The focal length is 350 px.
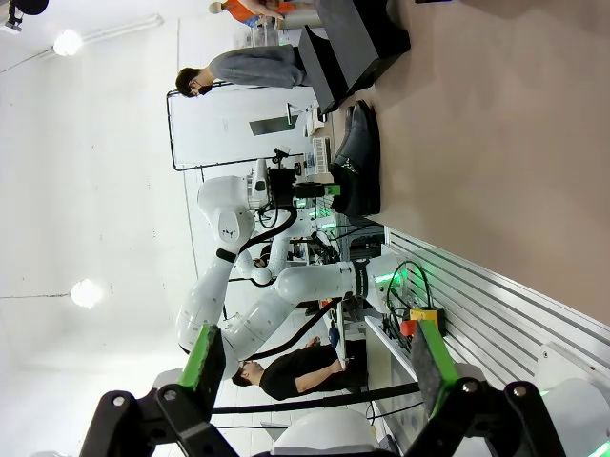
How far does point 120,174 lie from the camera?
15.111ft

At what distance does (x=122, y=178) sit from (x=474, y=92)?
523.1 cm

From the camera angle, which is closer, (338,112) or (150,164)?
(338,112)

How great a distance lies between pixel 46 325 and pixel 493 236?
6.168 metres

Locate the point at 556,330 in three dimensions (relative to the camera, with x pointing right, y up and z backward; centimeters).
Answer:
(36.5, -13.9, -39.7)

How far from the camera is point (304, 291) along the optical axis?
101.0cm

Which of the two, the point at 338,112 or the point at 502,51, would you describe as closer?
the point at 502,51

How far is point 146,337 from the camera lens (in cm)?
469.6

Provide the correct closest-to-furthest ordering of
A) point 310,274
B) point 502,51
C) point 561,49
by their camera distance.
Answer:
point 561,49 → point 502,51 → point 310,274

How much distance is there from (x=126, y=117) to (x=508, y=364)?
5450 mm

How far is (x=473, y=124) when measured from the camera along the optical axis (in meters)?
0.375

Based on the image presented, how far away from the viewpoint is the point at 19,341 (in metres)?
3.966

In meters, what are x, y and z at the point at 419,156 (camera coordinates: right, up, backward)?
(0.191, 0.133, -0.548)

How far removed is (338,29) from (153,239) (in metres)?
4.887

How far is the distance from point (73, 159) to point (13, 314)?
2.721 metres

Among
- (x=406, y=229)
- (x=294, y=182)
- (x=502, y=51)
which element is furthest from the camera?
(x=294, y=182)

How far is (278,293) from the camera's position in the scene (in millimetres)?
1002

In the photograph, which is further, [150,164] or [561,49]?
[150,164]

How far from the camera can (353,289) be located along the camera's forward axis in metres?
1.060

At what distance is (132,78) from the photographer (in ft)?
14.792

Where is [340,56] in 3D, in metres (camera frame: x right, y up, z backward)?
(0.074, 0.382, -0.666)

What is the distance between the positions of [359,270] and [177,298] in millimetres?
4598

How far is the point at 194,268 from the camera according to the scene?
5083mm
